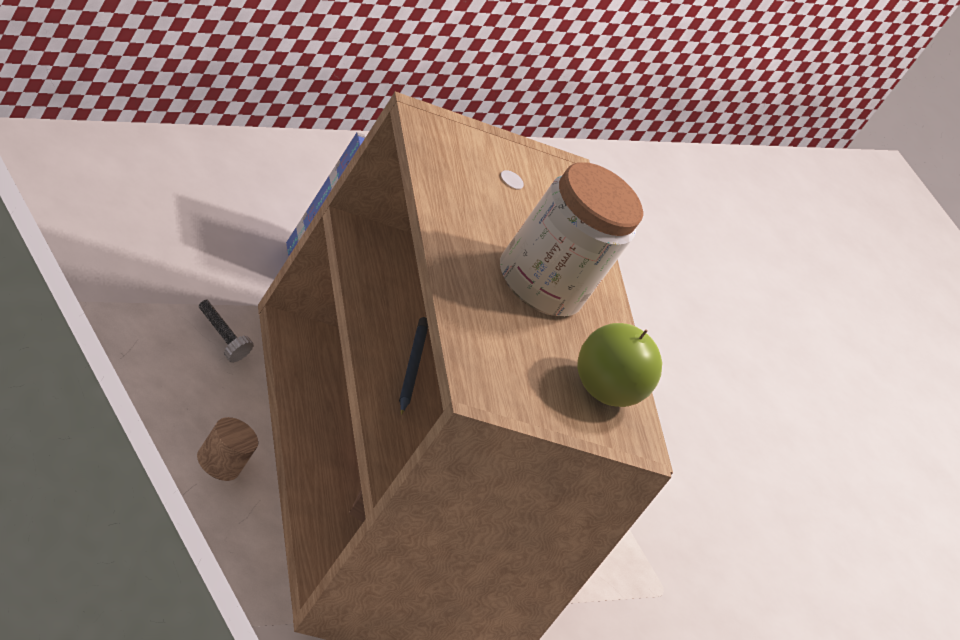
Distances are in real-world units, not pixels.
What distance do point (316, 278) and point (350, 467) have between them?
0.677 ft

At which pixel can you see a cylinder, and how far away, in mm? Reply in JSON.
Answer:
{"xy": [227, 449], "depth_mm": 2364}

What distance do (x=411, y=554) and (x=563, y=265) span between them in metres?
0.28

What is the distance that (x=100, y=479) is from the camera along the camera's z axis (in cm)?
200.2

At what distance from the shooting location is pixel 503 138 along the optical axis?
8.122 feet

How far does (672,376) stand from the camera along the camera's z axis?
288.1cm

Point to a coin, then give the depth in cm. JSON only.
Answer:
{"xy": [511, 180], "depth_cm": 242.6}

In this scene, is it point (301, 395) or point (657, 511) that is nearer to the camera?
point (301, 395)

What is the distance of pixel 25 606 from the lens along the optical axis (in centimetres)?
208.3

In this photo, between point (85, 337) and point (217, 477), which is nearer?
point (85, 337)

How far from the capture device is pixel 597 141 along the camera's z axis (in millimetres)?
3158

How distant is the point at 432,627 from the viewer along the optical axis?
2.32 metres

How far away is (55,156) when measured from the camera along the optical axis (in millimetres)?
2603

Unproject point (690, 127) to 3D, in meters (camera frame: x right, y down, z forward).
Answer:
(0.271, -0.248, 3.387)

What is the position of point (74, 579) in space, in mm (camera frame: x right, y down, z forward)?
(-313, 201, 2031)

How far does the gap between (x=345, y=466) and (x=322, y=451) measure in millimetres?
26

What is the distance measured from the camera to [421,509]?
2.21 m

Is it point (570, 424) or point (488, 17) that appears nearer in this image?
point (570, 424)

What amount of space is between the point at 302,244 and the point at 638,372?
1.511ft
